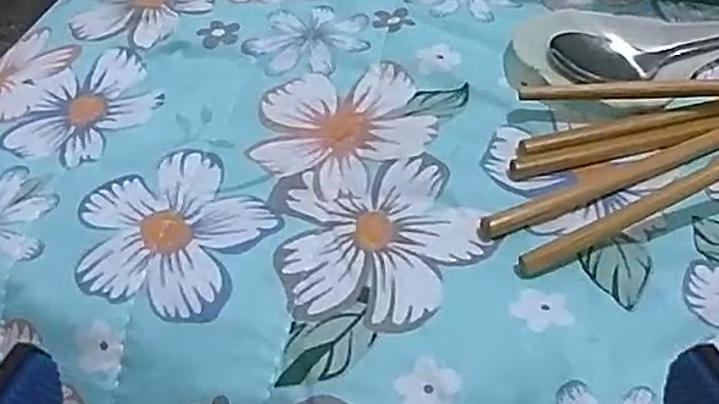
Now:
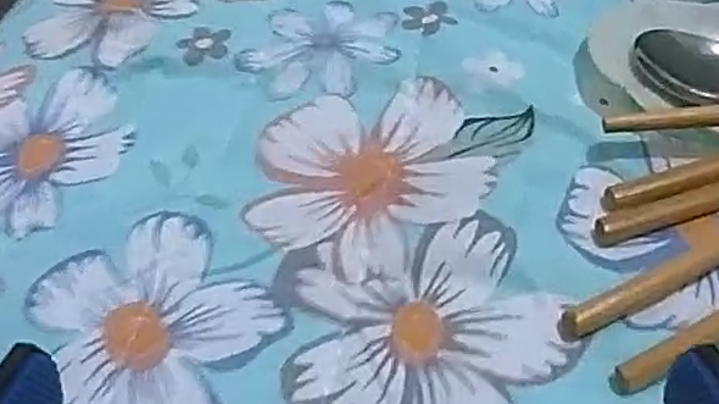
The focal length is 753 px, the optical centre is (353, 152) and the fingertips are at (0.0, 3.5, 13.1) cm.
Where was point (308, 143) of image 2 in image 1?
[297, 105]
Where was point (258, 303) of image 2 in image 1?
[258, 210]
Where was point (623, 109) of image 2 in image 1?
[536, 85]
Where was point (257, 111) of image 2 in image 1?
[258, 82]
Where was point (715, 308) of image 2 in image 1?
[594, 221]
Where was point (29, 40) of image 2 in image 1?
[74, 26]
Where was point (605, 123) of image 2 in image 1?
[521, 94]
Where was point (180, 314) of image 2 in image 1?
[199, 217]
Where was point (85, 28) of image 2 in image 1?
[121, 19]
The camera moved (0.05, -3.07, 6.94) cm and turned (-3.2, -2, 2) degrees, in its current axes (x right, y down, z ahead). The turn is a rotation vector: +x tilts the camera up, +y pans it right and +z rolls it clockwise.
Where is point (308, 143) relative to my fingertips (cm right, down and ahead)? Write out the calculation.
Match in image 1: (297, 105)
Lens distortion: small
Corrected for the turn = (297, 105) rotated by (3.2, 2, -2) degrees = (321, 64)
Disparity in y = 64 - 143 = -79 px
Pixels from centre = 64 - 152 = -88 px
Depth = (focal length * move down - pixels from centre * move ahead) / disparity = (753 * (-3.07) - (-88) * 6.94) / (-79) = (-2311.71 - (-610.72)) / (-79) = -1700.99 / (-79) = 21.5 cm
Right of the camera = (x - centre x) * depth / focal length = (308 - 353) * 21.5 / 753 = -1.3 cm
Down from the camera = (y - centre y) * depth / focal length = (143 - 152) * 21.5 / 753 = -0.3 cm
From the fingertips = (right, down, depth) - fingertips = (-1.3, -0.3, 21.5) - (0.0, 3.5, 13.1) = (-1.3, -3.8, 8.4) cm
Between the fingers? no
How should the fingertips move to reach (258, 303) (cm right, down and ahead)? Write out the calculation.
Match in image 1: (258, 210)
Lens distortion: small
Corrected for the turn = (258, 210) rotated by (3.2, 2, -2) degrees = (286, 170)
Disparity in y = 170 - 303 = -133 px
Pixels from centre = 170 - 152 = 18 px
Depth = (focal length * move down - pixels from centre * move ahead) / disparity = (753 * (-3.07) - 18 * 6.94) / (-133) = (-2311.71 - 124.92) / (-133) = -2436.63 / (-133) = 18.3 cm
Right of the camera = (x - centre x) * depth / focal length = (258 - 353) * 18.3 / 753 = -2.3 cm
Down from the camera = (y - centre y) * depth / focal length = (303 - 152) * 18.3 / 753 = 3.7 cm
From the fingertips = (right, down, depth) - fingertips = (-2.3, 3.7, 18.3) - (0.0, 3.5, 13.1) = (-2.3, 0.2, 5.2) cm
Between the fingers? no
